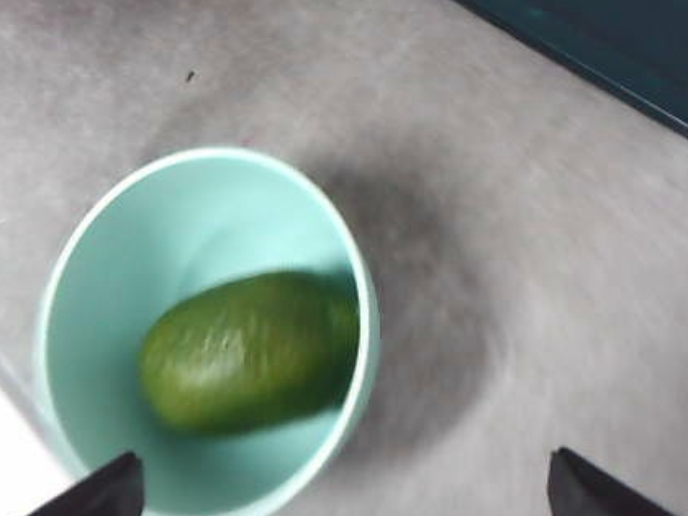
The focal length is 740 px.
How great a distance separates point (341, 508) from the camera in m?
0.260

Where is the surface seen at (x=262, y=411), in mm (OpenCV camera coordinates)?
(-26, 50, 236)

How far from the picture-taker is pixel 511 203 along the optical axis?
260 millimetres

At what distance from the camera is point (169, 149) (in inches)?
12.62

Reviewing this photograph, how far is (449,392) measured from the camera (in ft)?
0.834

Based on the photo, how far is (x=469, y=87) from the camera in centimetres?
27.5

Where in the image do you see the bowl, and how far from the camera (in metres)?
[97,276], 0.264 metres

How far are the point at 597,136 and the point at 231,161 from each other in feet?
0.405

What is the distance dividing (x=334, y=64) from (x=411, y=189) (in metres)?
0.063

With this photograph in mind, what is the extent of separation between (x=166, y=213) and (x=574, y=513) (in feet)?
0.639

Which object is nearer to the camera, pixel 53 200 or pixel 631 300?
pixel 631 300

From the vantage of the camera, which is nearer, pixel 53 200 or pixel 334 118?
pixel 334 118

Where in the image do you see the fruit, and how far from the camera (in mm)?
[251, 353], 231 mm

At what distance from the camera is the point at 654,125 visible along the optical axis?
0.248 m

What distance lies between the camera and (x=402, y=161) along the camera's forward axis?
27.9cm

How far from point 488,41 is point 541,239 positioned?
0.078 meters

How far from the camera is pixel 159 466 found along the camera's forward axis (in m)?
0.250

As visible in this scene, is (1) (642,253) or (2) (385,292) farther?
(2) (385,292)

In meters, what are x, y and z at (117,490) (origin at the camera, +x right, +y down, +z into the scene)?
(-0.034, 0.034, 0.108)
